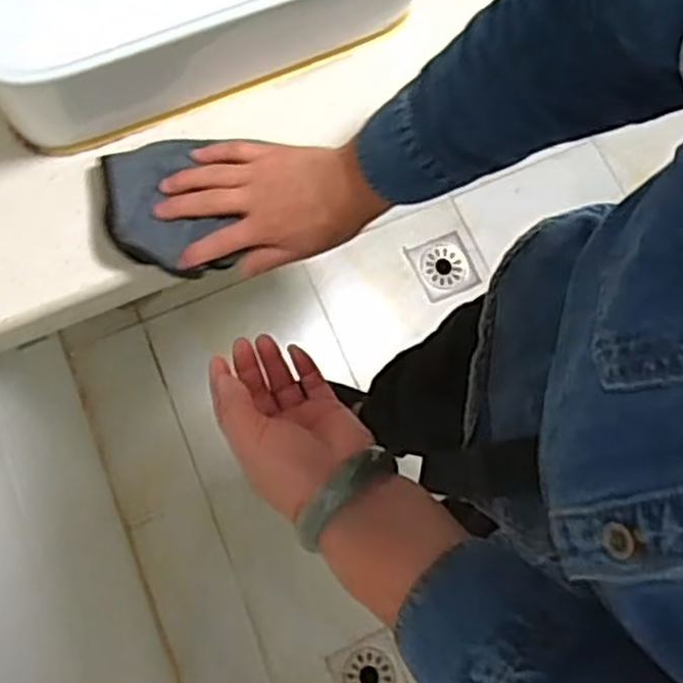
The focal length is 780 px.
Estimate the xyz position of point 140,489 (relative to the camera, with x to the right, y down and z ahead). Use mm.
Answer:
(-332, 232, 1300)

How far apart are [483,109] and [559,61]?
5.7cm

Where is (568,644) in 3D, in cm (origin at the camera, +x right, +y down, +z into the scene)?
(9.3, 12.4, 38.6)

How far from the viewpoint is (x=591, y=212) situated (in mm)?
548

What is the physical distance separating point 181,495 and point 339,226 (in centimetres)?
84.5

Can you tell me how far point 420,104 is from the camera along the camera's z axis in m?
0.506

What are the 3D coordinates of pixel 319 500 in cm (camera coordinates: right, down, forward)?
(-1.5, 8.0, 44.0)

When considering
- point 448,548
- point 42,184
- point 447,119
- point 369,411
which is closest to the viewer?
point 448,548

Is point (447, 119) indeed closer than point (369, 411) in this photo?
Yes

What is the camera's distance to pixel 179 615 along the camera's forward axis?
127.4cm

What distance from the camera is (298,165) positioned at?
0.583m

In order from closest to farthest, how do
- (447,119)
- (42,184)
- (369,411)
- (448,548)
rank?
(448,548) → (447,119) → (42,184) → (369,411)

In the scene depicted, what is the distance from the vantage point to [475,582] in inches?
15.90

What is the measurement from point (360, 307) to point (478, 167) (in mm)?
859

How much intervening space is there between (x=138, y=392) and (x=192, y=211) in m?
0.788

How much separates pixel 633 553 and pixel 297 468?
188 mm

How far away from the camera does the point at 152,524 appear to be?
129.4cm

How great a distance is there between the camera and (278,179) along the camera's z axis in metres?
0.580

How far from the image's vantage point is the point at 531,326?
52.3 centimetres

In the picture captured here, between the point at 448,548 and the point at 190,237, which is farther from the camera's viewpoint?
the point at 190,237

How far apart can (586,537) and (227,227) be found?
0.347 m

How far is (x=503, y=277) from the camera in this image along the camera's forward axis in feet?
1.910

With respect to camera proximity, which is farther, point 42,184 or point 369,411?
point 369,411
